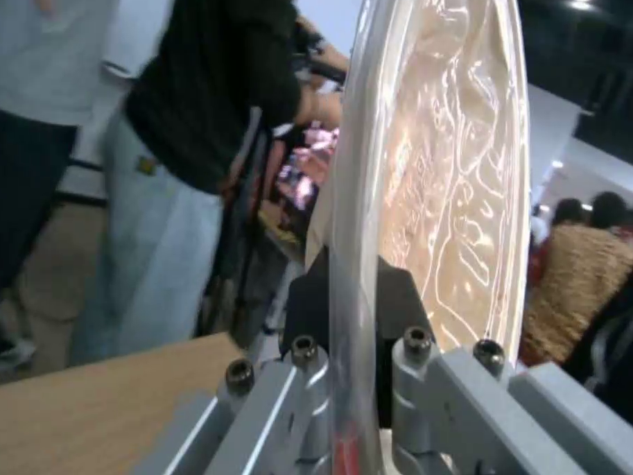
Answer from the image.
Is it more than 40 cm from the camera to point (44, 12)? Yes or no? Yes
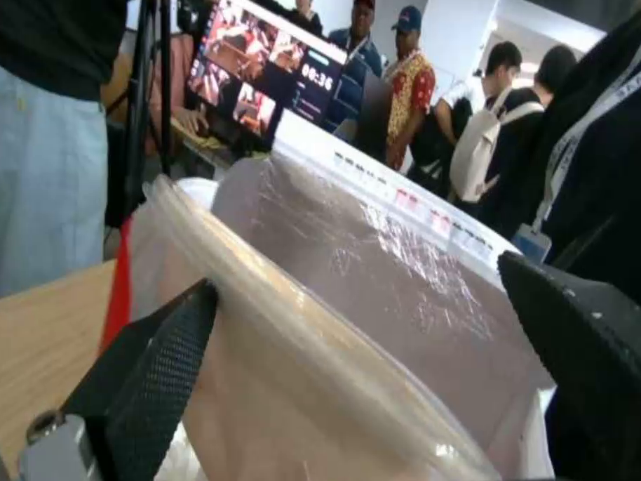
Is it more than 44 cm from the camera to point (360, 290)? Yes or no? No
